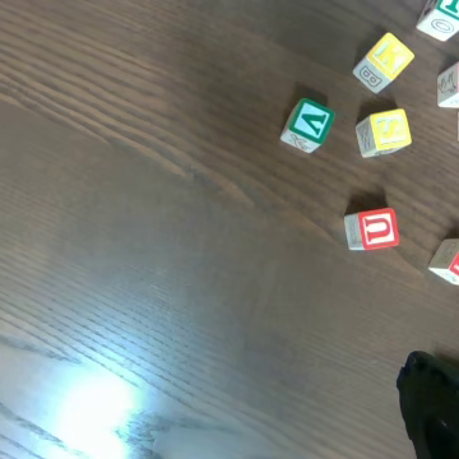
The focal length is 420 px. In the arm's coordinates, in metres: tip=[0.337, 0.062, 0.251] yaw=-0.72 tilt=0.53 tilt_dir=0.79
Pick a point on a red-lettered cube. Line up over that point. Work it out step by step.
Red-lettered cube: pixel (371, 227)
Where the gripper would land: (181, 291)
Gap right in the image ≈ 0.151 m
Gap up in the image ≈ 0.054 m
Image right, in the arm's axes = (cos(yaw), sin(yaw)) = (cos(-0.72), sin(-0.72)) = (0.752, -0.659)
Image up, in the arm's axes = (-sin(yaw), cos(yaw)) = (0.659, 0.752)
Move = gap right × image right + gap up × image up = 0.151 × (0.752, -0.659) + 0.054 × (0.659, 0.752) = (0.149, -0.059) m
New position = tip + move = (0.337, 0.062) + (0.149, -0.059) = (0.486, 0.003) m
Distance to move = √(0.149² + (-0.059)²) = 0.160 m
Lined up already (within 0.02 m)? 0.160 ≥ 0.02, so no
